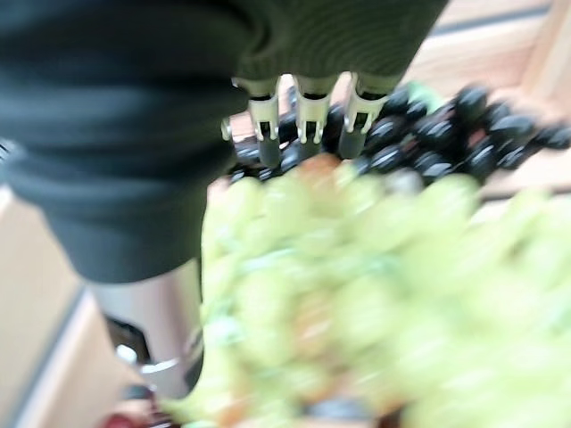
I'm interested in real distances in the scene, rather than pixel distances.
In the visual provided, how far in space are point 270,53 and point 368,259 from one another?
81 millimetres

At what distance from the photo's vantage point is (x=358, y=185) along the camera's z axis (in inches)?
5.06

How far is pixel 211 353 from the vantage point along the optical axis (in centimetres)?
11.6

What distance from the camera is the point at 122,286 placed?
0.061 meters

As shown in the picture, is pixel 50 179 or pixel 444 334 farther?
pixel 444 334

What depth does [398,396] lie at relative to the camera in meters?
0.101

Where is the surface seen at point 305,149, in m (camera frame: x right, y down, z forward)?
(0.020, -0.048, 0.171)

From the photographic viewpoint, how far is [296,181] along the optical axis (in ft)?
0.433

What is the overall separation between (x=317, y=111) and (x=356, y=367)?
0.113 metres

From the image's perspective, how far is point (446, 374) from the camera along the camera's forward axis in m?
0.100

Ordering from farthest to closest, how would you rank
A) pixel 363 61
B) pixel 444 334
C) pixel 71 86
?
pixel 444 334, pixel 363 61, pixel 71 86

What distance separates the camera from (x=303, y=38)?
62 mm

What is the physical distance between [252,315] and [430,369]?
0.221 ft

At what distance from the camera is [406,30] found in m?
0.063

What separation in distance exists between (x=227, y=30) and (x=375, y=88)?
0.083 meters

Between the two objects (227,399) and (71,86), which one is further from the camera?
(227,399)

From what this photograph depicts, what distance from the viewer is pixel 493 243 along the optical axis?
10.7 cm

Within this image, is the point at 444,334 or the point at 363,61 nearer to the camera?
the point at 363,61

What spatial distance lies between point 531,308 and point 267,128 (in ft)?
0.436

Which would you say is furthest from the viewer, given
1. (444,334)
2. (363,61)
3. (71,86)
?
(444,334)

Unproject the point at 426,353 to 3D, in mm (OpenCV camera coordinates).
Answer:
(56, 45, 102)

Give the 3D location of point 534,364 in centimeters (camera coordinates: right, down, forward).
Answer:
(8.6, 4.5, 9.1)
